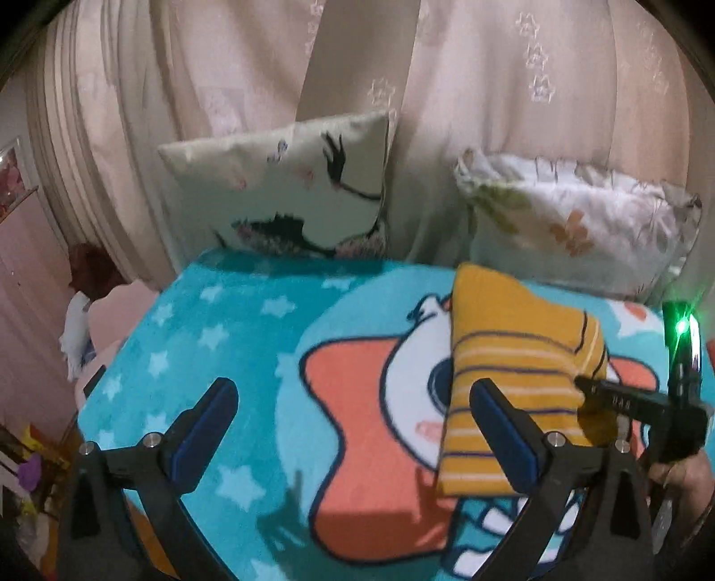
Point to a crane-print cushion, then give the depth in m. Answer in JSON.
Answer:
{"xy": [291, 191], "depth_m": 0.331}

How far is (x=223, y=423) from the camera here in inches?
3.55

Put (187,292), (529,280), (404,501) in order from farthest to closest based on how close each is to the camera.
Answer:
(187,292) > (529,280) > (404,501)

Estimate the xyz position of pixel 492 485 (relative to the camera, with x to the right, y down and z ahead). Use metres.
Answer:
(0.115, 0.156, 0.168)

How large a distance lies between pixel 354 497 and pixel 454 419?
12.0 cm

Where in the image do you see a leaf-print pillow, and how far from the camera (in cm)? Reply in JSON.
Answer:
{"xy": [576, 223], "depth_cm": 27.6}

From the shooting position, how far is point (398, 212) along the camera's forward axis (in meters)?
0.447

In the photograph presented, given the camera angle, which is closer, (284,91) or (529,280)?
(284,91)

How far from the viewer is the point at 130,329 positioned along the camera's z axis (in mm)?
814

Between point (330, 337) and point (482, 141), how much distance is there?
13.52 inches

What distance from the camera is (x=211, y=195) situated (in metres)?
0.362

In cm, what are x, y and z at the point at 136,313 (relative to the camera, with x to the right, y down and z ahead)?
(-82.8, 5.7, 80.3)

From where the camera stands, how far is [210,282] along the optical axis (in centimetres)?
47.8

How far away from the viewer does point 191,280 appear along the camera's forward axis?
19.10 inches

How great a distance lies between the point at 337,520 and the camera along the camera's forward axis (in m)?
0.192

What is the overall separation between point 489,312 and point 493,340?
40 millimetres

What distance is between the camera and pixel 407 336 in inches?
13.47

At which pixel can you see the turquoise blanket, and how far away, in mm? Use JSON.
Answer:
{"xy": [250, 339], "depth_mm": 367}

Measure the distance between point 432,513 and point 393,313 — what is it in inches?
10.13

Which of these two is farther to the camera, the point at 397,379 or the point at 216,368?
the point at 216,368
